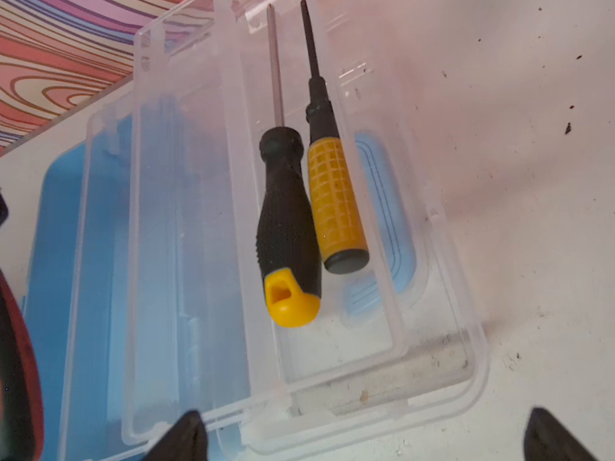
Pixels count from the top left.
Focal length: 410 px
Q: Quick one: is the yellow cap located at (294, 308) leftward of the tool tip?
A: Yep
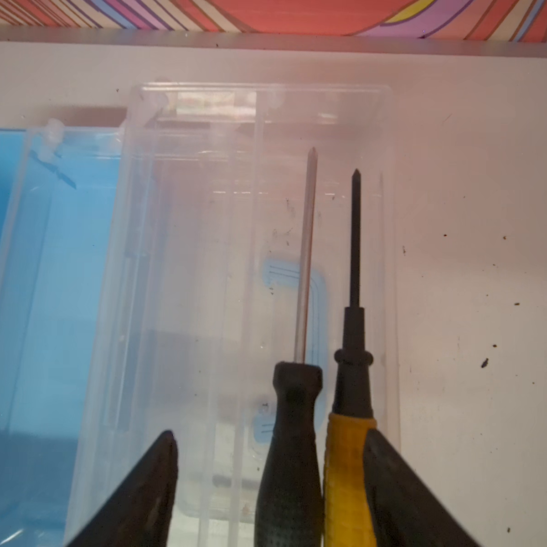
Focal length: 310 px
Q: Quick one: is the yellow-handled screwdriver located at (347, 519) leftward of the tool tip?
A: Nope
